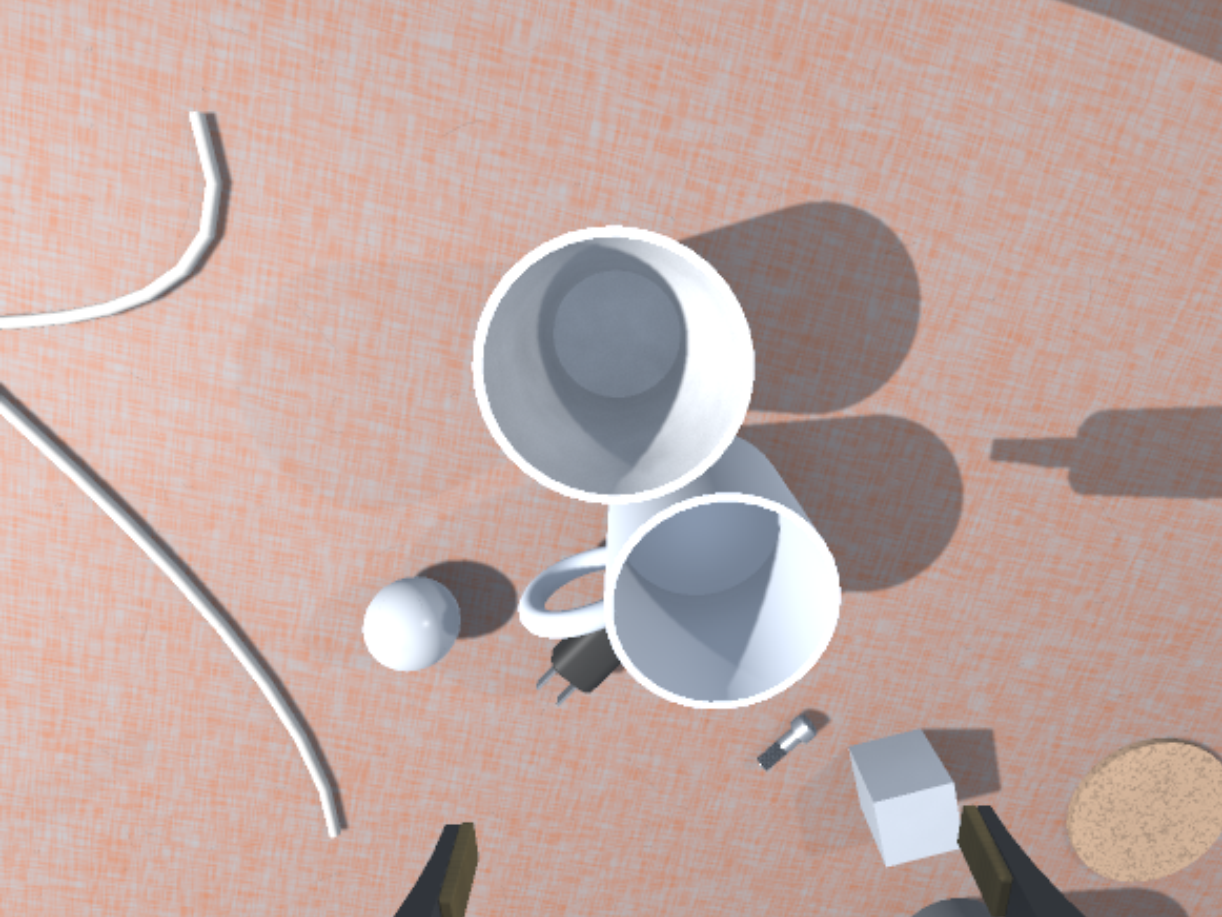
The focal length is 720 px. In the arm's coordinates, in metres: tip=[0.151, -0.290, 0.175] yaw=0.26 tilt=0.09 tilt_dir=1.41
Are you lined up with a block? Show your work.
Block: pixel (905, 798)
Spot straight below the gripper: (661, 478)
Gap right in the image ~ 0.109 m
Gap up in the image ~ -0.148 m
Image right, in the arm's axes = (cos(yaw), sin(yaw)) = (cos(0.26), sin(0.26)) = (0.966, 0.257)
Image up, in the arm's axes = (-sin(yaw), cos(yaw)) = (-0.257, 0.966)
Move = gap right * image right + gap up * image up = 0.109 * (0.966, 0.257) + (-0.148) * (-0.257, 0.966) = (0.143, -0.115) m
Target = tip + move = (0.151, -0.290) + (0.143, -0.115) = (0.294, -0.405) m
Length of the move = sqrt(0.143**2 + (-0.115)**2) = 0.184 m
Lined up (within 0.02 m)? 0.184 >= 0.02, so no
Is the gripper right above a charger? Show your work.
Charger: pixel (581, 663)
Spot straight below the gripper: (661, 478)
Gap right in the image ~ -0.038 m
Gap up in the image ~ -0.082 m
Image right, in the arm's axes = (cos(yaw), sin(yaw)) = (cos(0.26), sin(0.26)) = (0.966, 0.257)
Image up, in the arm's axes = (-sin(yaw), cos(yaw)) = (-0.257, 0.966)
Move = gap right * image right + gap up * image up = -0.038 * (0.966, 0.257) + (-0.082) * (-0.257, 0.966) = (-0.016, -0.089) m
Target = tip + move = (0.151, -0.290) + (-0.016, -0.089) = (0.135, -0.379) m
Length of the move = sqrt((-0.016)**2 + (-0.089)**2) = 0.090 m
Lined up (within 0.02 m)? 0.090 >= 0.02, so no
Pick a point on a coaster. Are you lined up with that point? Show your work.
Coaster: pixel (1149, 810)
Spot straight below the gripper: (661, 478)
Gap right in the image ~ 0.260 m
Gap up in the image ~ -0.197 m
Image right, in the arm's axes = (cos(yaw), sin(yaw)) = (cos(0.26), sin(0.26)) = (0.966, 0.257)
Image up, in the arm's axes = (-sin(yaw), cos(yaw)) = (-0.257, 0.966)
Move = gap right * image right + gap up * image up = 0.260 * (0.966, 0.257) + (-0.197) * (-0.257, 0.966) = (0.302, -0.123) m
Target = tip + move = (0.151, -0.290) + (0.302, -0.123) = (0.453, -0.413) m
Length of the move = sqrt(0.302**2 + (-0.123)**2) = 0.326 m
Lined up (within 0.02 m)? 0.326 >= 0.02, so no
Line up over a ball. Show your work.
Ball: pixel (411, 623)
Spot straight below the gripper: (661, 478)
Gap right in the image ~ -0.106 m
Gap up in the image ~ -0.048 m
Image right, in the arm's axes = (cos(yaw), sin(yaw)) = (cos(0.26), sin(0.26)) = (0.966, 0.257)
Image up, in the arm's axes = (-sin(yaw), cos(yaw)) = (-0.257, 0.966)
Move = gap right * image right + gap up * image up = -0.106 * (0.966, 0.257) + (-0.048) * (-0.257, 0.966) = (-0.090, -0.074) m
Target = tip + move = (0.151, -0.290) + (-0.090, -0.074) = (0.061, -0.364) m
Length of the move = sqrt((-0.090)**2 + (-0.074)**2) = 0.117 m
Lined up to begin with (within 0.02 m)? 0.117 >= 0.02, so no
